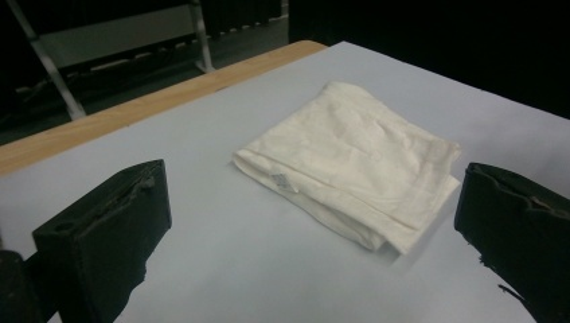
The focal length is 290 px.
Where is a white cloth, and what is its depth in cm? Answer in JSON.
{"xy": [352, 163], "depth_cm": 26.8}
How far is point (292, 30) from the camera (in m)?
1.482
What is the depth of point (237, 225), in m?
0.246
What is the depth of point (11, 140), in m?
1.345
